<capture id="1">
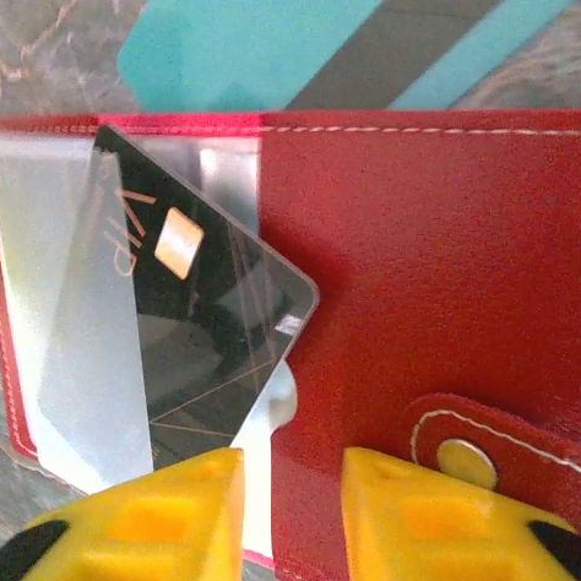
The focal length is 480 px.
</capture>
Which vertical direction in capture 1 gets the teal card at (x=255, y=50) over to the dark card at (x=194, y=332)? Down.
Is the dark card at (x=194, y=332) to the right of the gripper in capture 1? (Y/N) N.
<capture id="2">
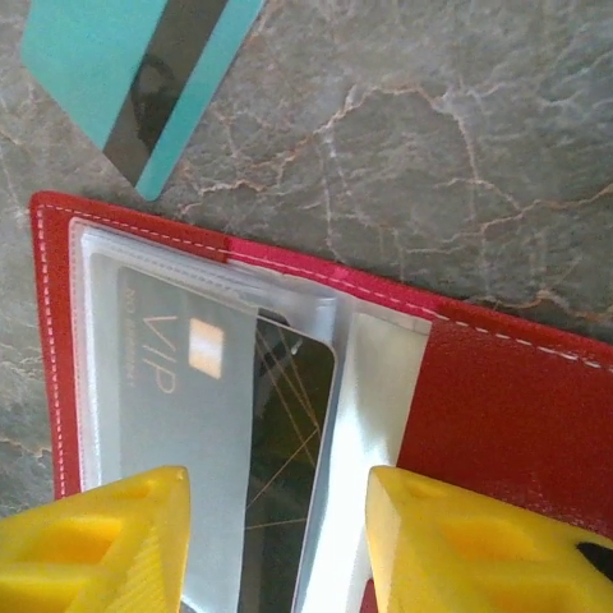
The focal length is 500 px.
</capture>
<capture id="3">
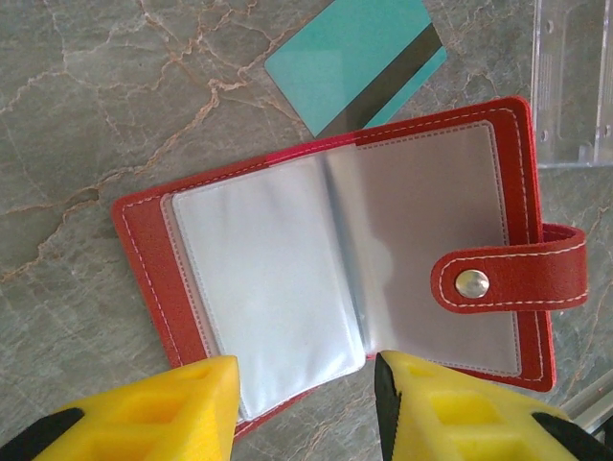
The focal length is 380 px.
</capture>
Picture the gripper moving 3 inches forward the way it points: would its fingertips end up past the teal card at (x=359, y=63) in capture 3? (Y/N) N.
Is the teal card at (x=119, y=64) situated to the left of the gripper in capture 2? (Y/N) Y.
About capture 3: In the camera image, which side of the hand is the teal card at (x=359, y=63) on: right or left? Right.
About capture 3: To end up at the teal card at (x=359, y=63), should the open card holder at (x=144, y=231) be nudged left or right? Right.
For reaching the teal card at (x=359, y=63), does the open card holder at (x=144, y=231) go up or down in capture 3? Up.
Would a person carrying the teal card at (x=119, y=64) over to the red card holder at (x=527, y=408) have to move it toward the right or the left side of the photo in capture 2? Right.
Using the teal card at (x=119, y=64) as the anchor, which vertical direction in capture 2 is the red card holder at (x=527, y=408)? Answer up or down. Down.
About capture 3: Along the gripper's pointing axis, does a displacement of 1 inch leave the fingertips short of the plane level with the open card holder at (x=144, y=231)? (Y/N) Y.
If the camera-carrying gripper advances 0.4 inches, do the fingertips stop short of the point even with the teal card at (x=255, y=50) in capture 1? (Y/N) Y.
